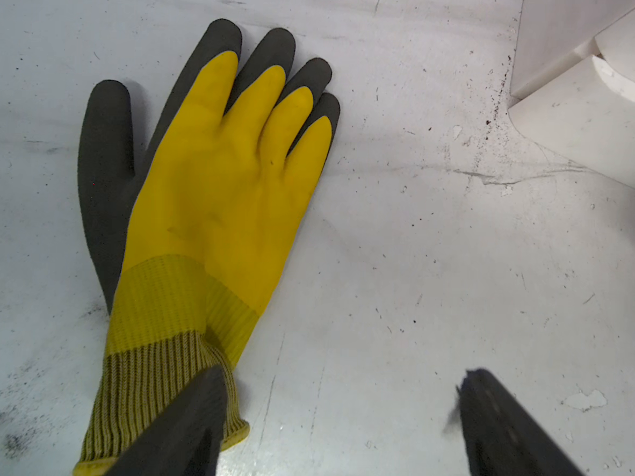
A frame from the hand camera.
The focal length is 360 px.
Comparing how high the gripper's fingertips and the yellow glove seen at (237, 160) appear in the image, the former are lower.
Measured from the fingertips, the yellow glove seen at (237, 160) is 14 cm away.
